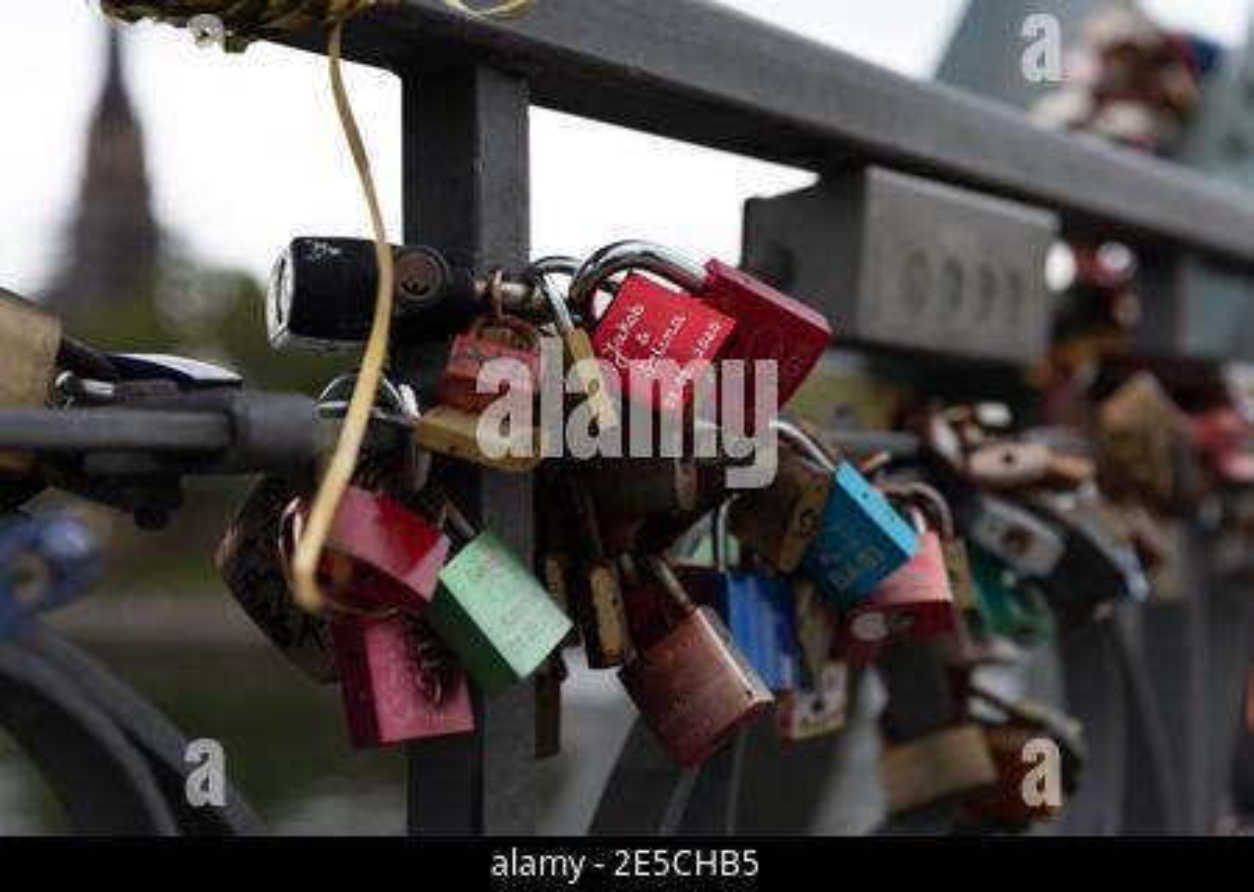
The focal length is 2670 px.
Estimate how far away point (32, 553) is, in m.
0.575
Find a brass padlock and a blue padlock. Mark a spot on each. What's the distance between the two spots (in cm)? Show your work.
Brass padlock: pixel (692, 678), depth ≈ 69.1 cm
Blue padlock: pixel (851, 531), depth ≈ 73.5 cm
Gap across the image ≈ 5.8 cm
Depth gap = 73.5 - 69.1 = 4.4 cm
Distance = √(gap across the image² + depth gap²) = √(5.8² + 4.4²) = 7.3 cm
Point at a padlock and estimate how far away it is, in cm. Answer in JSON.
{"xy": [734, 305], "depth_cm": 68.6}
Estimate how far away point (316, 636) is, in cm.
66.1
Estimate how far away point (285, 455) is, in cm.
60.1
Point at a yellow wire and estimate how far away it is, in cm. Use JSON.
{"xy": [366, 372], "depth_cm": 60.9}
